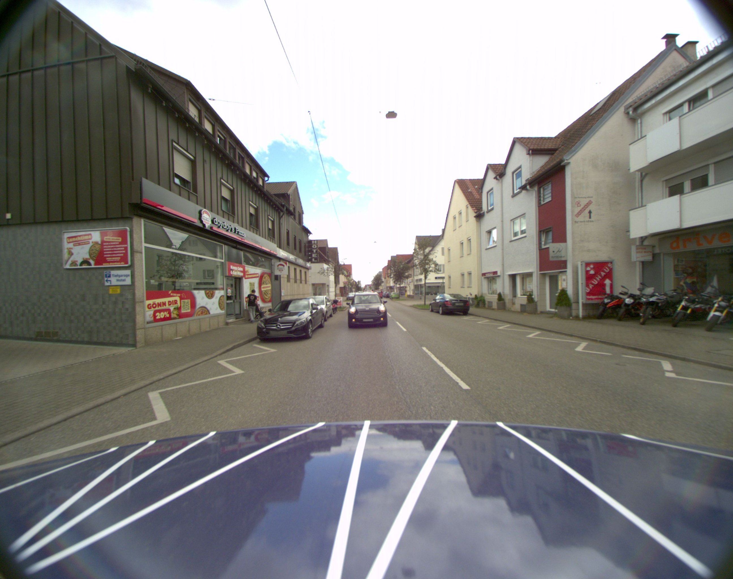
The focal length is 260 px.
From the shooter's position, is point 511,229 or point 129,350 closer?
point 129,350

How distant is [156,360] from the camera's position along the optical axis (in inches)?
259

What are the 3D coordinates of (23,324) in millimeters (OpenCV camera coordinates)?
(-10058, 949, 7524)

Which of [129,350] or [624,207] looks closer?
[129,350]

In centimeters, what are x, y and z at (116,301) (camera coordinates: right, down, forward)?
(-698, 26, 715)

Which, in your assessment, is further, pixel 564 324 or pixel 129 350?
pixel 564 324

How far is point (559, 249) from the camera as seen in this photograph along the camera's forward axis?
11949mm

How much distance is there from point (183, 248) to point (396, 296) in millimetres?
42648

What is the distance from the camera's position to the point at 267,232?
17.0 meters

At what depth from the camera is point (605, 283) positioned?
442 inches

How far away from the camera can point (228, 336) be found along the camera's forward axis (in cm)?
1004

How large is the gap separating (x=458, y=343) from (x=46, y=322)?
1230cm

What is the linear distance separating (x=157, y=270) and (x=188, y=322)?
408cm

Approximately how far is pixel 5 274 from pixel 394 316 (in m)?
16.0

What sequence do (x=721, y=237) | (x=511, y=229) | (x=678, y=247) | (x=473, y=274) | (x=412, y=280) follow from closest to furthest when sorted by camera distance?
(x=721, y=237) < (x=678, y=247) < (x=511, y=229) < (x=473, y=274) < (x=412, y=280)

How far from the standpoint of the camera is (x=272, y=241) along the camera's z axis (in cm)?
1774

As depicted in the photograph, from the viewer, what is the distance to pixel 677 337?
7.74m

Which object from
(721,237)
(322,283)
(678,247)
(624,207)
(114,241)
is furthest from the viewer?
(322,283)

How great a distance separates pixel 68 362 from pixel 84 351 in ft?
3.86

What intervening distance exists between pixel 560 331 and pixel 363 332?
7.62 m

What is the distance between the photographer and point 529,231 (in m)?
14.9

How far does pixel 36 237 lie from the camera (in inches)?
292

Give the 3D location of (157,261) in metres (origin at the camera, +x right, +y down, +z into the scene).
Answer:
(-9.35, -1.36, 11.43)
